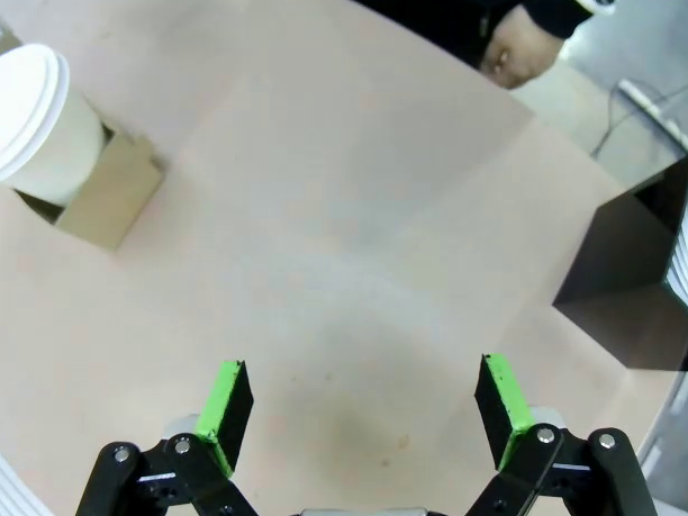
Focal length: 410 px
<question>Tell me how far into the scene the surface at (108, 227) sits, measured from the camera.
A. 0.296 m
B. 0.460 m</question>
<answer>A. 0.296 m</answer>
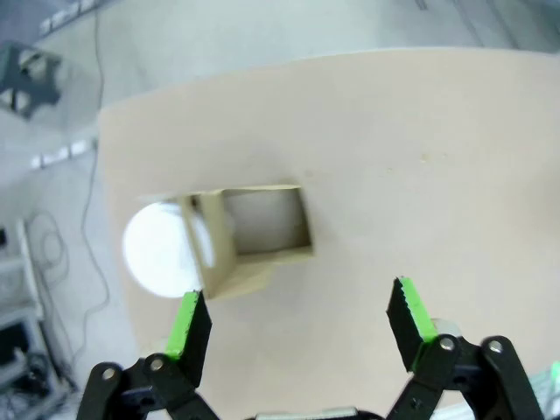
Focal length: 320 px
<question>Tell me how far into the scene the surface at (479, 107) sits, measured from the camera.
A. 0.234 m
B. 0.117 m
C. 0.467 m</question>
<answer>C. 0.467 m</answer>
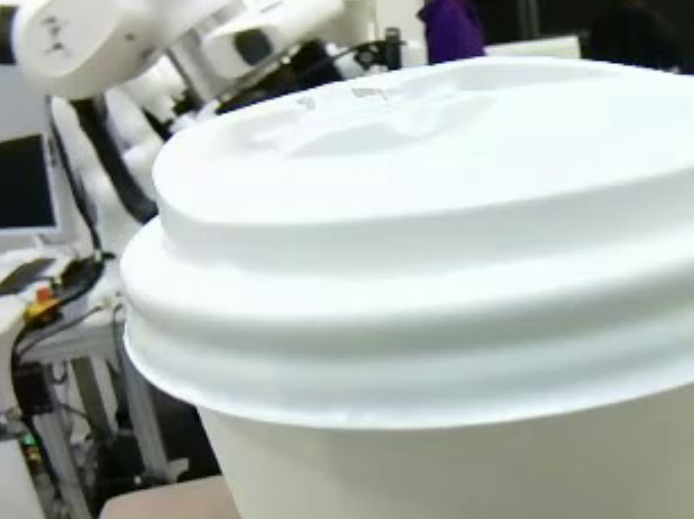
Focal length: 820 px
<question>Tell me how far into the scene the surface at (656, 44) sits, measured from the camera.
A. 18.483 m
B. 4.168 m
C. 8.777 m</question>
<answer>B. 4.168 m</answer>
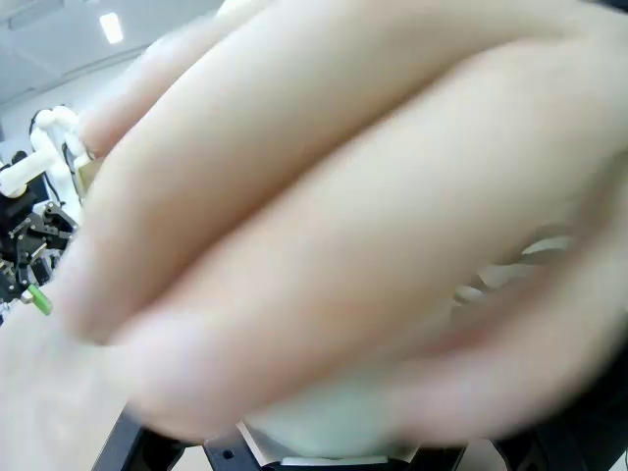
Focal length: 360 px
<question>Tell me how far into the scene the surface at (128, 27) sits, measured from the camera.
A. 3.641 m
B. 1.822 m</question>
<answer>A. 3.641 m</answer>
